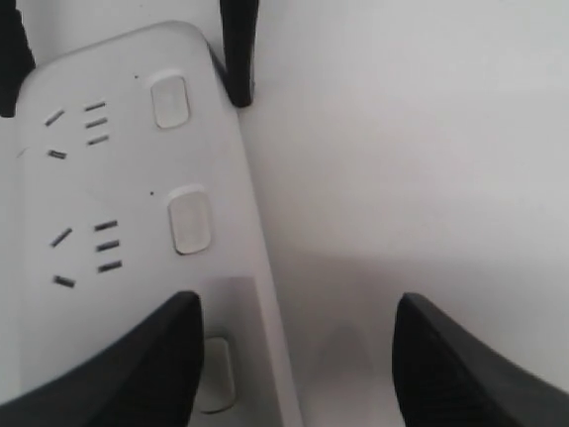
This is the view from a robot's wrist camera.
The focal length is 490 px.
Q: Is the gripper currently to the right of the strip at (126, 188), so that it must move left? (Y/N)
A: Y.
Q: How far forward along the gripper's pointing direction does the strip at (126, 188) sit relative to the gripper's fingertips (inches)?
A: 1.5 in.
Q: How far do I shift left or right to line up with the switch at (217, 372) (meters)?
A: 0.020 m to the left.
